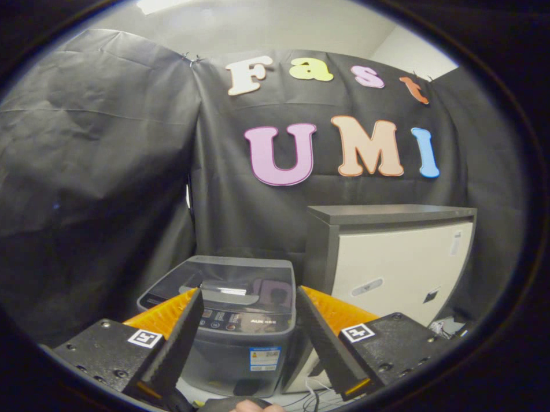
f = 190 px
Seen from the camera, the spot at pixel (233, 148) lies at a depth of 0.46 m.
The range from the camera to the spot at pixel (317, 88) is 0.41 m.
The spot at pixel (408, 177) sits 0.44 m from the camera.
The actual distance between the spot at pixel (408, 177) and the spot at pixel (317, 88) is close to 0.37 m.
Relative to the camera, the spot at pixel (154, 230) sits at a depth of 0.41 m.
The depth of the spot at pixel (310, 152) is 0.45 m.
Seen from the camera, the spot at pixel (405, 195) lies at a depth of 0.45 m.
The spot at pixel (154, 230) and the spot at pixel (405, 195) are 0.69 m apart.
